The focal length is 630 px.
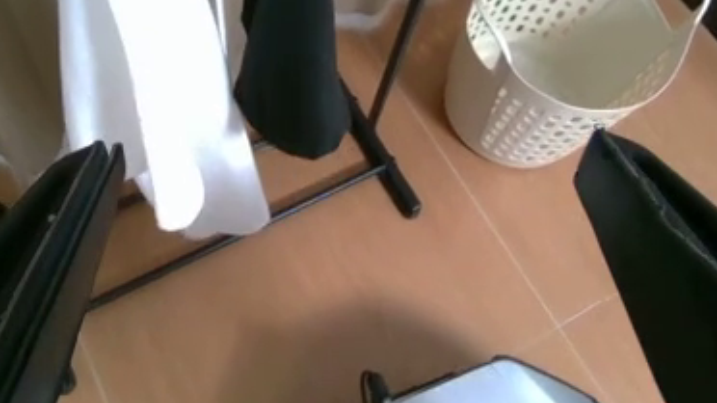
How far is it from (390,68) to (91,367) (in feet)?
2.590

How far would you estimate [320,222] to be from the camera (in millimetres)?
1317

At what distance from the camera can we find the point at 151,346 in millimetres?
1184

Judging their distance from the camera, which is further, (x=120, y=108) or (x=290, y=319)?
(x=290, y=319)

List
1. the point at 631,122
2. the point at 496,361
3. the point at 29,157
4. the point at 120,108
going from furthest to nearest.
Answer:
the point at 631,122
the point at 29,157
the point at 496,361
the point at 120,108

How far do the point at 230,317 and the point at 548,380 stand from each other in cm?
59.0

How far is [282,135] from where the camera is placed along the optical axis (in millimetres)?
578

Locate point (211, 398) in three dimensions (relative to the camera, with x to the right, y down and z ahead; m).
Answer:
(-0.277, 0.366, 1.161)

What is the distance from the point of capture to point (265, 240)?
128.7 centimetres

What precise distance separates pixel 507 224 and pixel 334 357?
1.538 feet

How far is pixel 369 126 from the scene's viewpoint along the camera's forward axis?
1.360 metres

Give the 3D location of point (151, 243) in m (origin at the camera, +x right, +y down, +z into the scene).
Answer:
(-0.422, 0.085, 1.246)

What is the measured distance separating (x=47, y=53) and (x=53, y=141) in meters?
0.276

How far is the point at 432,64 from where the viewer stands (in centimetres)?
151.0

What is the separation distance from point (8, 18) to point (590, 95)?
46.56 inches

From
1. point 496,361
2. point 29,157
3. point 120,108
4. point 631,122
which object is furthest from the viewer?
point 631,122

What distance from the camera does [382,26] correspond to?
1.540 metres

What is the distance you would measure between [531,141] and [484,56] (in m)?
0.208

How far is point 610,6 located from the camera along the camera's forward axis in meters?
1.362

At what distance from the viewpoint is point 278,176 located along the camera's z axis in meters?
1.345

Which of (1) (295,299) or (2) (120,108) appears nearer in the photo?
(2) (120,108)

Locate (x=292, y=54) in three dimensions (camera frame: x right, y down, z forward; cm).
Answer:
(-5.4, -11.8, 49.6)
